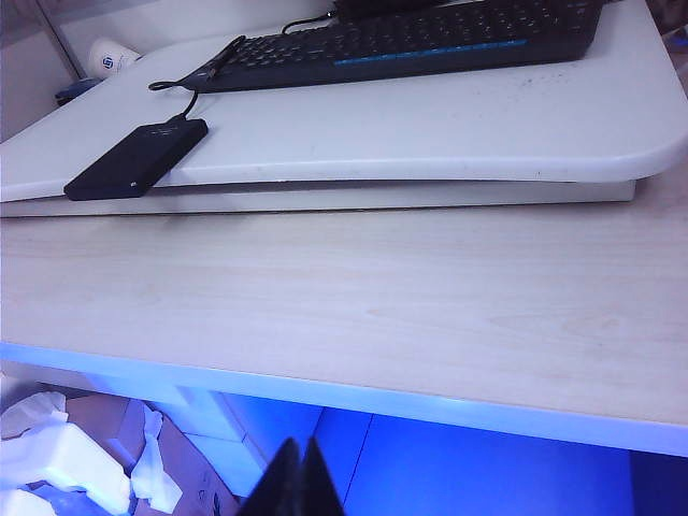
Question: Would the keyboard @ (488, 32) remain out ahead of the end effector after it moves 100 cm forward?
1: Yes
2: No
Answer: 2: No

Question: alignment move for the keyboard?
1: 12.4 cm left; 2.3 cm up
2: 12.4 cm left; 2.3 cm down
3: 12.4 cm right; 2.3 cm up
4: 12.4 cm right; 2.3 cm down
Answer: 3: 12.4 cm right; 2.3 cm up

